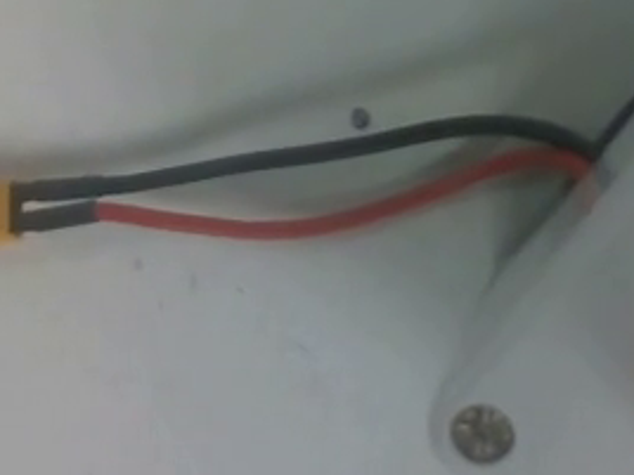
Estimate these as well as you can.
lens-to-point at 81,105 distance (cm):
24
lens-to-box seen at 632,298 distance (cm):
16
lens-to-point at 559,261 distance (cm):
16
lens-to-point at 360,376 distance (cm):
24
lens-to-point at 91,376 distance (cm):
25
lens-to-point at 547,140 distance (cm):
22
